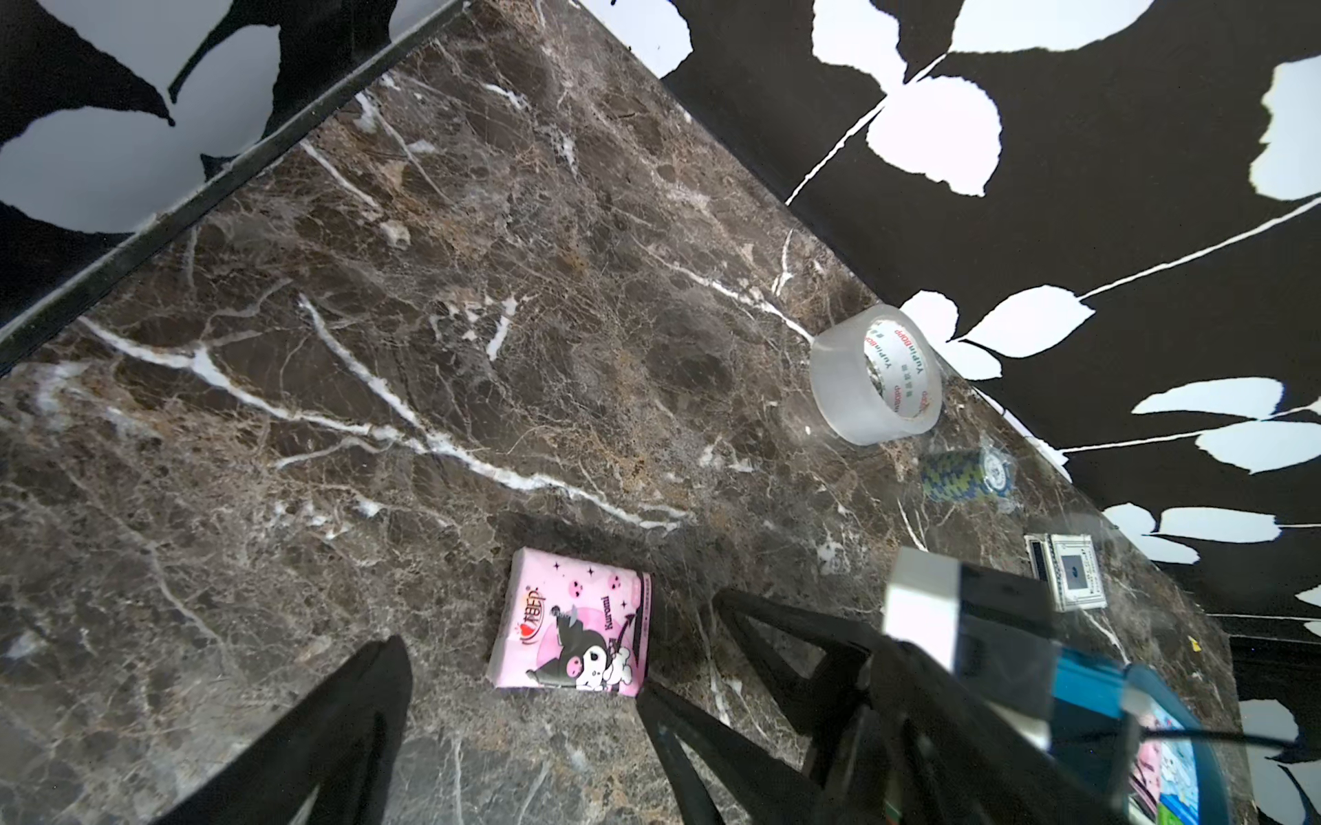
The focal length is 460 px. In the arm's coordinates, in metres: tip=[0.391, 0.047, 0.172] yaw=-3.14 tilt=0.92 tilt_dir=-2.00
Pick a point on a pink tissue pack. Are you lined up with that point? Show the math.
Pink tissue pack: pixel (575, 623)
Spot straight below the gripper: (508, 617)
Gap right in the image: about 0.030 m
Gap up in the image: about -0.003 m
Image right, in the arm's axes = (cos(yaw), sin(yaw)) = (cos(-3.14), sin(-3.14)) = (-1.000, -0.002)
Image up, in the arm's axes = (-sin(yaw), cos(yaw)) = (0.002, -1.000)
Move = gap right * image right + gap up * image up = 0.030 * (-1.000, -0.002) + (-0.003) * (0.002, -1.000) = (-0.030, 0.003) m
Goal = tip + move = (0.391, 0.047) + (-0.030, 0.003) = (0.361, 0.050) m
Distance to move = sqrt((-0.030)^2 + 0.003^2) = 0.030 m
Lined up (within 0.02 m)? 0.030 >= 0.02, so no
